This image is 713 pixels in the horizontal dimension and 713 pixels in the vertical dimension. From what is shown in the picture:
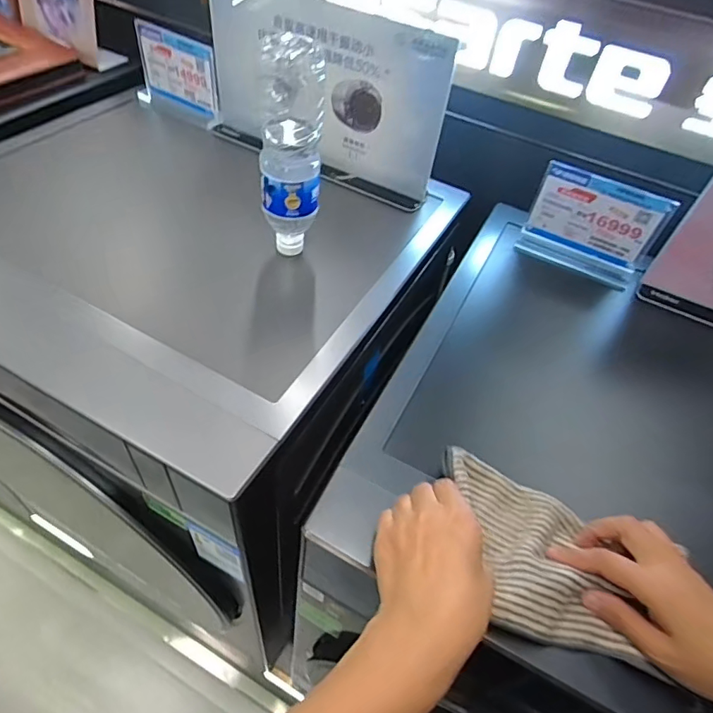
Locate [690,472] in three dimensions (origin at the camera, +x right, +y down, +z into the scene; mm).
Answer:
(500, 174, 751)

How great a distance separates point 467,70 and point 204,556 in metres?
0.761

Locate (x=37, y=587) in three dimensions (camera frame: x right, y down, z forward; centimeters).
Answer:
(-84.2, 60.9, 133.2)

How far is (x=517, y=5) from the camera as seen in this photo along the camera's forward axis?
0.656 metres

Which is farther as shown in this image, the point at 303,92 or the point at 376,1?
the point at 376,1

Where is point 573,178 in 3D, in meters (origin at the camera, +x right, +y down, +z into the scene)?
(0.267, -0.219, 0.611)

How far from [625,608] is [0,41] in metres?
1.173

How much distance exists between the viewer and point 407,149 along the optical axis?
672 mm

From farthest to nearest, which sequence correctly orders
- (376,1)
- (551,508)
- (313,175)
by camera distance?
1. (376,1)
2. (313,175)
3. (551,508)

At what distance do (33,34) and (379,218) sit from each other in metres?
0.733

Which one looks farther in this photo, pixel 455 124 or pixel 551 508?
pixel 455 124

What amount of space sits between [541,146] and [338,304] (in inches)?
15.82

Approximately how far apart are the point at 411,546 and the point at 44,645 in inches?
53.97

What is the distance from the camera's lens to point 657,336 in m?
0.647

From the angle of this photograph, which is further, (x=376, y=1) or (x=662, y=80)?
(x=376, y=1)

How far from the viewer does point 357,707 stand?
27.1 cm

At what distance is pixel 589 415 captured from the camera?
827 millimetres

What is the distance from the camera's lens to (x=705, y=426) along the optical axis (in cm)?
69.7

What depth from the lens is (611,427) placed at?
80.5 centimetres

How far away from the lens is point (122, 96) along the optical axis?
32.68 inches

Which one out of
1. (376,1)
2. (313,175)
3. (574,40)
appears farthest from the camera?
(376,1)

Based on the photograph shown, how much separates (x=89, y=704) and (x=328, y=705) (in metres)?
1.278

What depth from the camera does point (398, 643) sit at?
284mm
